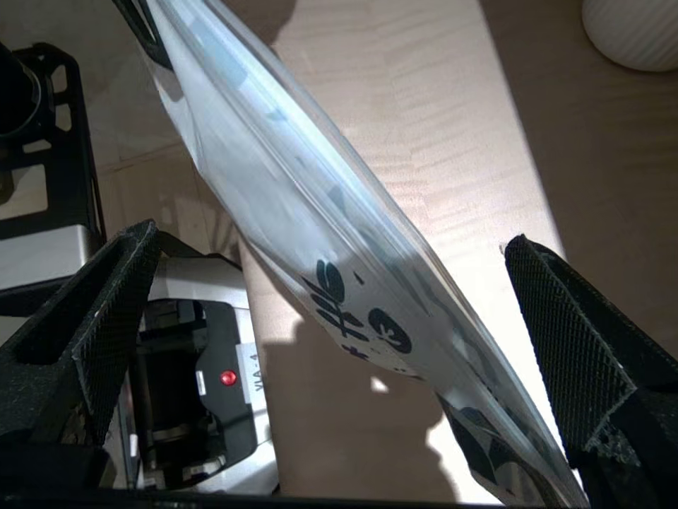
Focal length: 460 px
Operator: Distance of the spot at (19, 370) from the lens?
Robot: 2.5 inches
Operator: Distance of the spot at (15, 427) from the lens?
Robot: 2.2 inches
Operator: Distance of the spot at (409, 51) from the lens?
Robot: 13.3 inches
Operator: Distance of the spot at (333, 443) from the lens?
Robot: 11.2 inches
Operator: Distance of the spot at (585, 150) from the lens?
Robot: 12.7 inches
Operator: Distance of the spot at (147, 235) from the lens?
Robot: 4.0 inches
